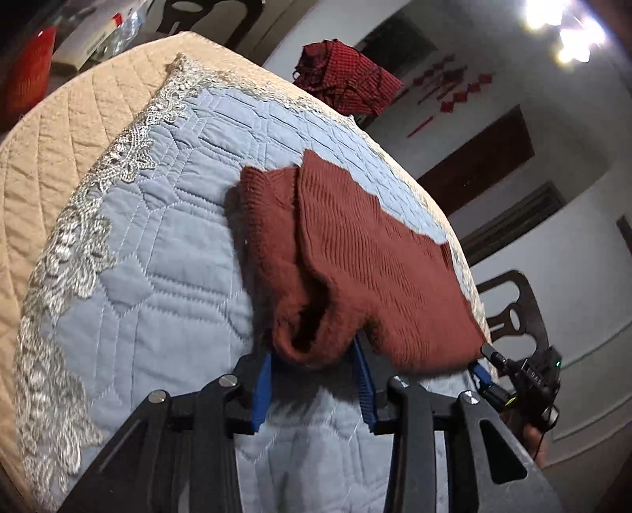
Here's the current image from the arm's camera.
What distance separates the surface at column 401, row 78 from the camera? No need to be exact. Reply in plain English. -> Looking through the camera, the surface at column 401, row 78 is about 8 feet away.
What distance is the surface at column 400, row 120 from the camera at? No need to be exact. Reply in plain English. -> The surface at column 400, row 120 appears at a camera distance of 8 feet.
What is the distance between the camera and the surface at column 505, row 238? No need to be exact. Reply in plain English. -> The camera is separated from the surface at column 505, row 238 by 7 feet.
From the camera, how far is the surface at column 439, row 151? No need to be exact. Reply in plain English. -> The estimated depth of the surface at column 439, row 151 from the camera is 7 feet.
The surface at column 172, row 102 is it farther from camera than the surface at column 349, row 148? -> no
